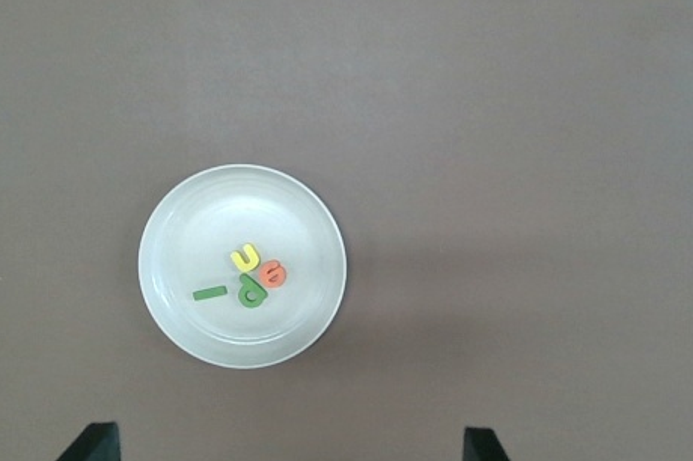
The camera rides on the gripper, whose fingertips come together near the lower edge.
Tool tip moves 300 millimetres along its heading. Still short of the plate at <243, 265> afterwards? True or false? True
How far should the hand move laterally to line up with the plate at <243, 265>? 75 millimetres to the left
